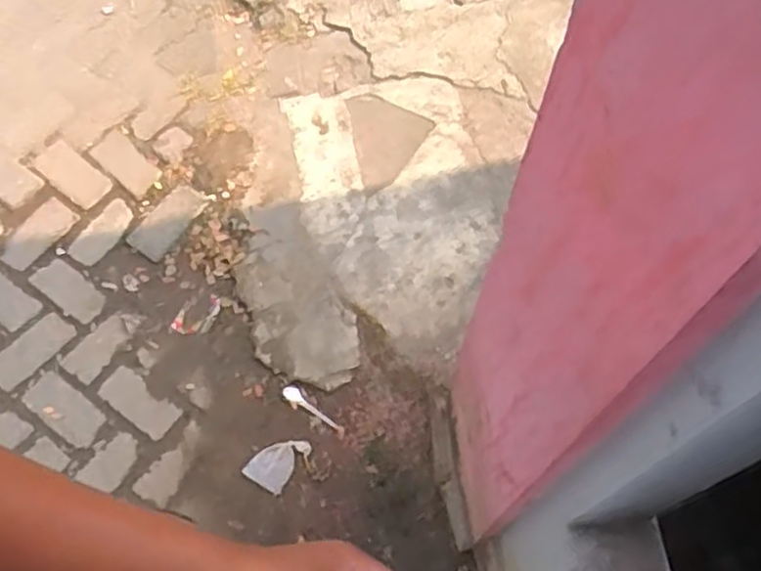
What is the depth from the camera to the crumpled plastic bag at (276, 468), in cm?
155.4
